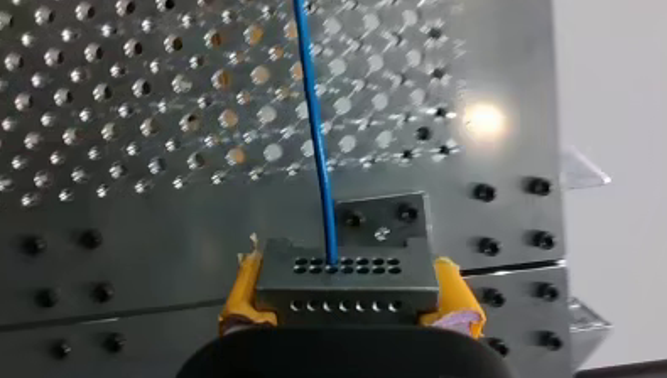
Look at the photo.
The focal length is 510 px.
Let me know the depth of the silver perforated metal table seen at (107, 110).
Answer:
around 26.2 cm
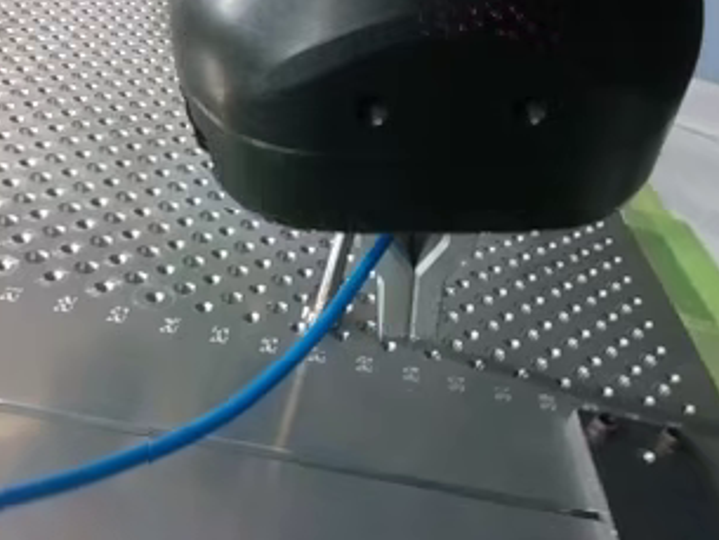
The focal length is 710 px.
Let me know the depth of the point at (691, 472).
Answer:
around 28.5 cm
